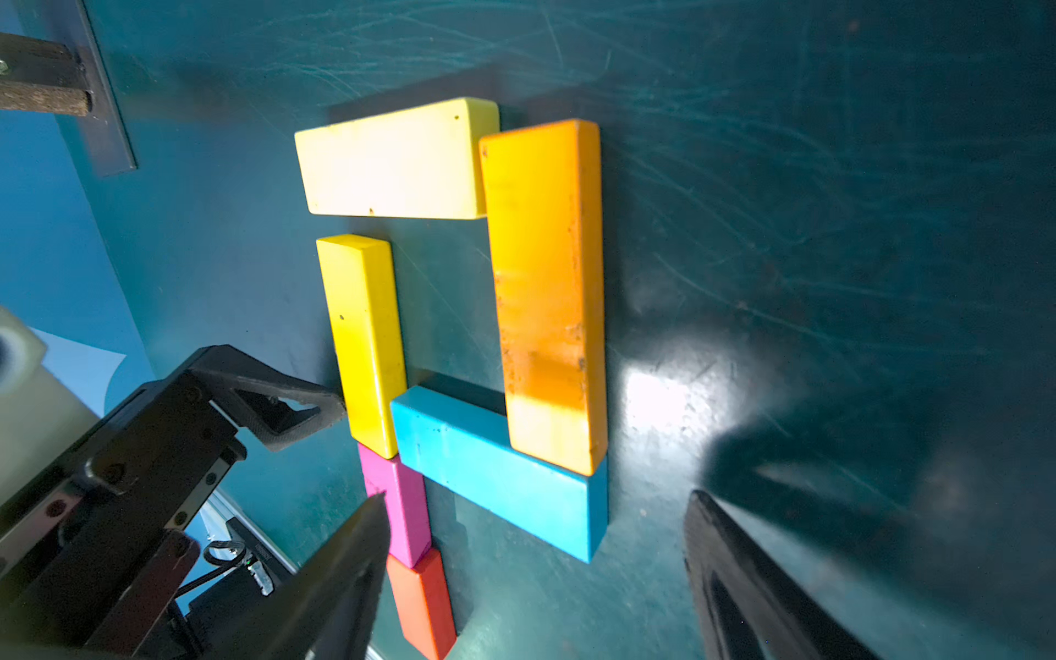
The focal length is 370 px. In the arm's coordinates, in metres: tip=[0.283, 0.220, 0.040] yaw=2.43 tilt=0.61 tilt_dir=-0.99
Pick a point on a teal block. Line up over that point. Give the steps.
Teal block: pixel (452, 438)
Where the gripper would land: (566, 481)
Error right in the picture ~ -0.047 m
Error up in the picture ~ -0.004 m
Picture right, in the arm's axes = (cos(yaw), sin(yaw)) = (cos(2.43), sin(2.43)) = (-0.757, 0.653)
Picture up, in the arm's axes = (-sin(yaw), cos(yaw)) = (-0.653, -0.757)
Move = error right * picture right + error up * picture up = -0.047 * (-0.757, 0.653) + (-0.004) * (-0.653, -0.757) = (0.038, -0.028) m
New position = tip + move = (0.283, 0.220) + (0.038, -0.028) = (0.321, 0.192) m
Length of the move = sqrt(0.038**2 + (-0.028)**2) = 0.047 m
Lined up already (within 0.02 m)? 0.047 >= 0.02, so no
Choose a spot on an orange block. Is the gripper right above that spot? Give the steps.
Orange block: pixel (419, 585)
Where the gripper would land: (566, 481)
Error right in the picture ~ -0.081 m
Error up in the picture ~ -0.099 m
Picture right, in the arm's axes = (cos(yaw), sin(yaw)) = (cos(2.43), sin(2.43)) = (-0.757, 0.653)
Picture up, in the arm's axes = (-sin(yaw), cos(yaw)) = (-0.653, -0.757)
Move = error right * picture right + error up * picture up = -0.081 * (-0.757, 0.653) + (-0.099) * (-0.653, -0.757) = (0.126, 0.022) m
New position = tip + move = (0.283, 0.220) + (0.126, 0.022) = (0.409, 0.242) m
Length of the move = sqrt(0.126**2 + 0.022**2) = 0.128 m
Lined up (within 0.02 m)? 0.128 >= 0.02, so no
